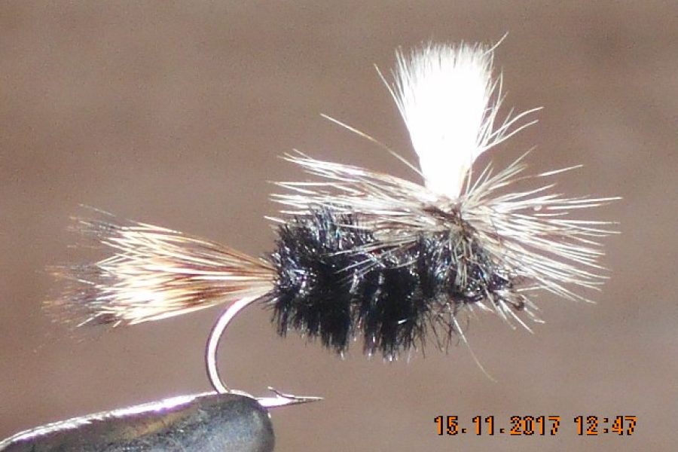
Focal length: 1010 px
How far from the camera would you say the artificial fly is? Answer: From the viewpoint of this photo, the artificial fly is 3.4 cm away.
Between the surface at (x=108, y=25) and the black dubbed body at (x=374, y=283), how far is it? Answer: Going straight from the black dubbed body at (x=374, y=283) to the surface at (x=108, y=25) covers 2.2 cm.
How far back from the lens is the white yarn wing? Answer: In this image, the depth of the white yarn wing is roughly 3.5 cm.
